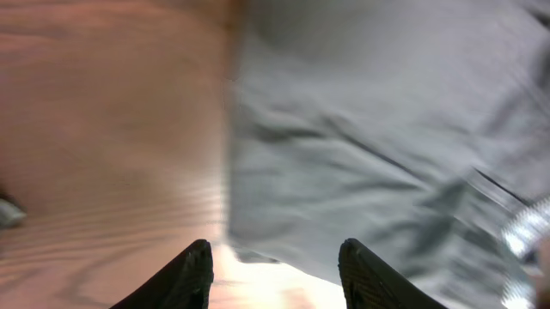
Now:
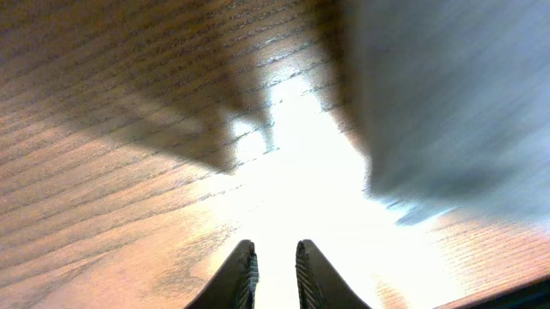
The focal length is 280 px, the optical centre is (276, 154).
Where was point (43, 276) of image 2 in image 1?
[127, 247]
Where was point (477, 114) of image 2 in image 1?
[344, 213]
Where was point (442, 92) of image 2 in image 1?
[325, 199]
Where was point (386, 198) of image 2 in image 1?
[302, 248]
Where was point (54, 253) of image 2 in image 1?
[139, 235]
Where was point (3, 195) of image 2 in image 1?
[137, 201]
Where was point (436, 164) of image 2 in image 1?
[327, 234]
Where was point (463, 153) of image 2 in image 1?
[341, 231]
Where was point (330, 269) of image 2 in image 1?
on the gripper
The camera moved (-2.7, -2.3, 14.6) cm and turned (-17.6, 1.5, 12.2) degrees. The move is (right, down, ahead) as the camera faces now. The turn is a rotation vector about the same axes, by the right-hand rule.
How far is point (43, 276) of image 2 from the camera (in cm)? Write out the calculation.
Same point in image 1: (127, 247)
Lens distortion: small
Corrected for the turn = (127, 247) rotated by (17.6, -1.5, -12.2) degrees = (141, 187)
Disparity in x = 141 - 43 = 98 px
Pixels from centre = 141 - 276 = -135 px
Depth = (focal length * move right - pixels from centre * move ahead) / disparity = (280 * (-2.7) - (-135) * 14.6) / 98 = (-756 - (-1971)) / 98 = 1215 / 98 = 12.4 cm
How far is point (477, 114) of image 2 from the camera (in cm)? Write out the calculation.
Same point in image 1: (344, 213)
Lens distortion: small
Corrected for the turn = (344, 213) rotated by (17.6, -1.5, -12.2) degrees = (337, 112)
Disparity in x = 337 - 477 = -140 px
Pixels from centre = 337 - 276 = 61 px
Depth = (focal length * move right - pixels from centre * move ahead) / disparity = (280 * (-2.7) - 61 * 14.6) / (-140) = (-756 - 890.6) / (-140) = -1646.6 / (-140) = 11.8 cm
